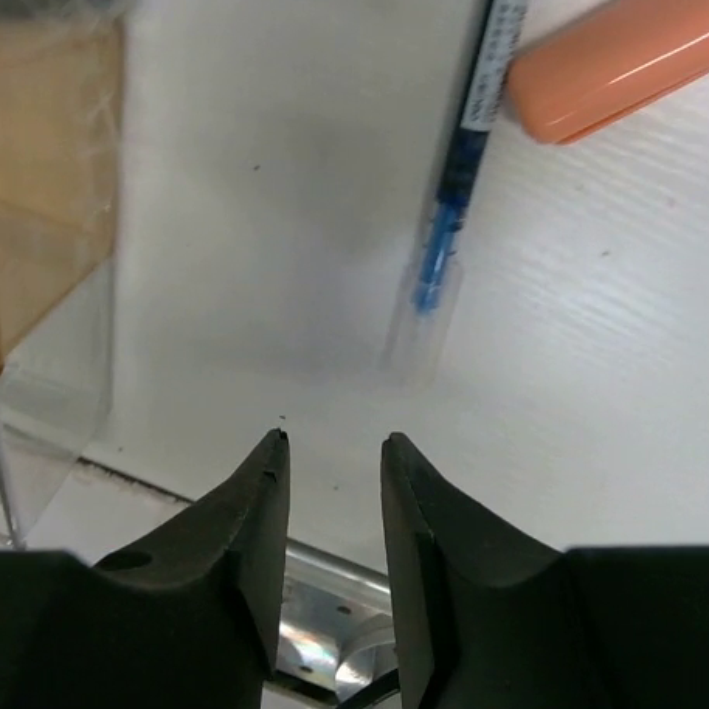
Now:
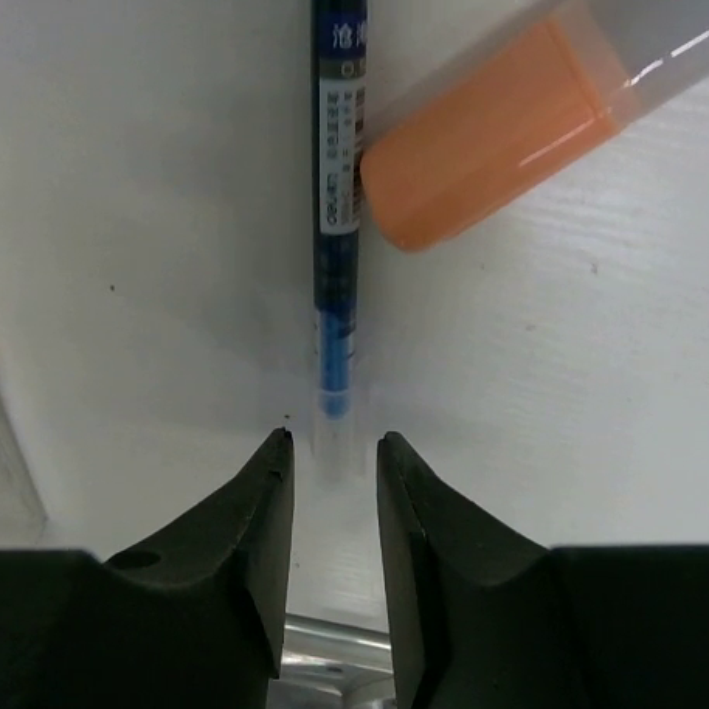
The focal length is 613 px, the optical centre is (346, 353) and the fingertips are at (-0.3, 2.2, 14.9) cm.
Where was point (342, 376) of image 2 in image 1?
[441, 271]
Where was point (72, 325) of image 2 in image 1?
[207, 199]
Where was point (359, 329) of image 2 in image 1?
[463, 232]
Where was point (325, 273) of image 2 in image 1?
[453, 166]
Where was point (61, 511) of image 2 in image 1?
[125, 403]
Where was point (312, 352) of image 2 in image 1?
[418, 249]
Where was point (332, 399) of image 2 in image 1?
[427, 293]
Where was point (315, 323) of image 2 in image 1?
[430, 218]
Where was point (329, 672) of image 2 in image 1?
[338, 614]
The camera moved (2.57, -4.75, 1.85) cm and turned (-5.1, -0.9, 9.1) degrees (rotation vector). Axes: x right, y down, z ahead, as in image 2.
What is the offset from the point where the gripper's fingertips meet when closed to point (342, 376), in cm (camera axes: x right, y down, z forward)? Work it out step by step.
In image 1: (441, 271)
Lens distortion: small
Without the rotation = (441, 271) rotated by (5.1, 0.9, -9.1) degrees = (434, 199)
Disparity in y = 199 - 376 = -177 px
Pixels from centre = 199 - 353 = -154 px
Depth = (focal length * move down - pixels from centre * move ahead) / disparity = (613 * (-4.75) - (-154) * 1.85) / (-177) = (-2911.75 - (-284.9)) / (-177) = -2626.85 / (-177) = 14.8 cm
Right of the camera = (x - centre x) * depth / focal length = (342 - 346) * 14.8 / 613 = -0.1 cm
Down from the camera = (y - centre y) * depth / focal length = (376 - 353) * 14.8 / 613 = 0.6 cm
From the fingertips = (right, down, depth) - fingertips = (-0.1, 0.6, 14.8) - (-0.3, 2.2, 14.9) = (0.2, -1.6, -0.1) cm
Between the fingers? maybe
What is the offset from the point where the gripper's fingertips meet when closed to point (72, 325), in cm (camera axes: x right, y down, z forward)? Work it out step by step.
In image 1: (207, 199)
Lens distortion: small
Without the rotation = (207, 199) rotated by (5.1, 0.9, -9.1) degrees = (186, 164)
Disparity in y = 164 - 325 = -161 px
Pixels from centre = 164 - 353 = -189 px
Depth = (focal length * move down - pixels from centre * move ahead) / disparity = (613 * (-4.75) - (-189) * 1.85) / (-161) = (-2911.75 - (-349.65)) / (-161) = -2562.1 / (-161) = 15.9 cm
Right of the camera = (x - centre x) * depth / focal length = (72 - 346) * 15.9 / 613 = -7.1 cm
Down from the camera = (y - centre y) * depth / focal length = (325 - 353) * 15.9 / 613 = -0.7 cm
From the fingertips = (right, down, depth) - fingertips = (-7.1, -0.7, 15.9) - (-0.3, 2.2, 14.9) = (-6.8, -2.9, 1.0) cm
Between the fingers? no
